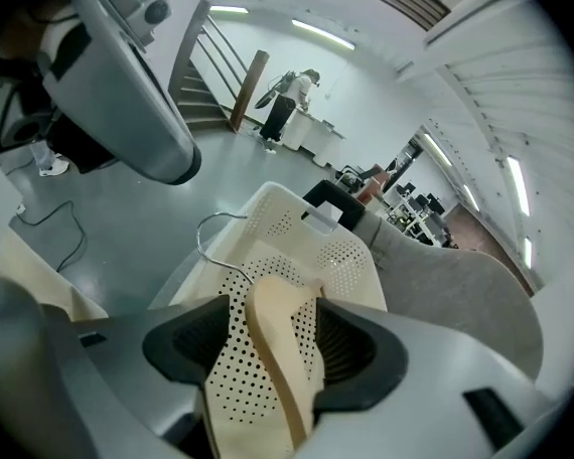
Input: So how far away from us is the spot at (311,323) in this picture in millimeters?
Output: 273
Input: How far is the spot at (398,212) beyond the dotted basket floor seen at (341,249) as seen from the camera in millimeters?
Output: 3816
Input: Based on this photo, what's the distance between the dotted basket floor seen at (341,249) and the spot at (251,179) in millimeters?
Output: 1436
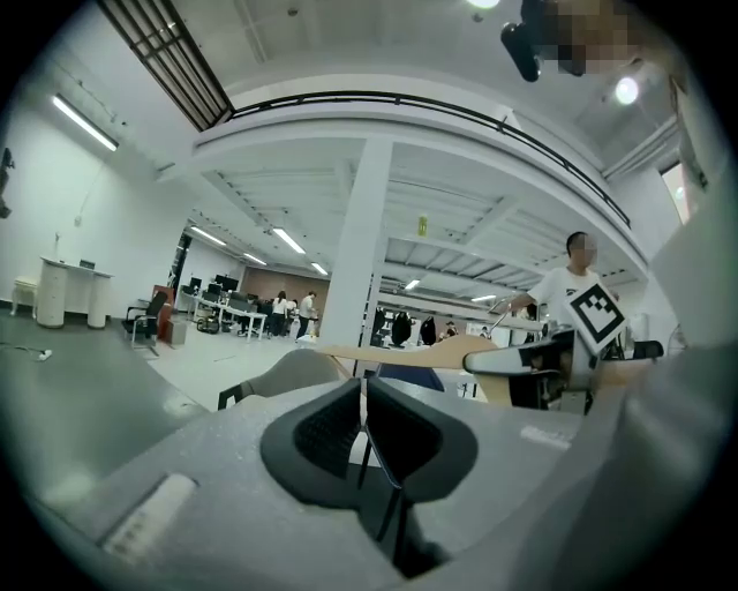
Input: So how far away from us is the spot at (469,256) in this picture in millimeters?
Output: 1150
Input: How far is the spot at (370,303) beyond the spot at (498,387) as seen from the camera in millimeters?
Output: 875
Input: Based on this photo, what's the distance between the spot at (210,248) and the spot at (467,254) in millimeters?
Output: 5930
